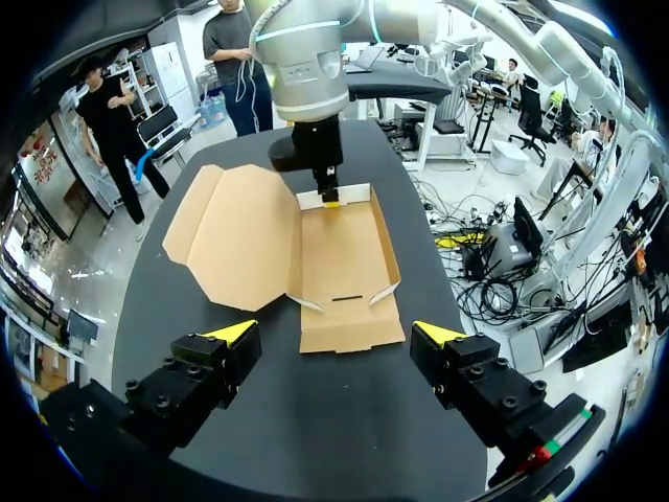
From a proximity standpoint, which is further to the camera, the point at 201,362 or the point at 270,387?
the point at 270,387

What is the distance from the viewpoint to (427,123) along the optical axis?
1.30 meters

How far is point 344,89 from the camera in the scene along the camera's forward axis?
21.6 centimetres

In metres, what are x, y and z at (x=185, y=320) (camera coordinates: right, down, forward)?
(-0.261, 0.130, 0.302)

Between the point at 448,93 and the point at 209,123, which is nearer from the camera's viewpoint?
the point at 448,93

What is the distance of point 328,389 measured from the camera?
0.24 meters

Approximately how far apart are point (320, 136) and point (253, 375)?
1.111 ft

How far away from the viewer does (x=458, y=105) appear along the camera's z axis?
1468 mm

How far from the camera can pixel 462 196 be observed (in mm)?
1496

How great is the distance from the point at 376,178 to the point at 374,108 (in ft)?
3.75

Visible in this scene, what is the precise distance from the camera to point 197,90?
2.86 metres

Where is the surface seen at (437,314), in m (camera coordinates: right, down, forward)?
(0.147, 0.100, 0.288)

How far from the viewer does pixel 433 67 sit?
1.40 meters

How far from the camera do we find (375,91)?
1040 millimetres

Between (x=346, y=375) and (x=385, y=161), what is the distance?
0.46 metres

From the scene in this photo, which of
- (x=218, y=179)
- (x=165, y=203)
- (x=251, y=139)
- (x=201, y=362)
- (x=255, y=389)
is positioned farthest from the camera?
(x=251, y=139)

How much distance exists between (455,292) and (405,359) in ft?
2.83
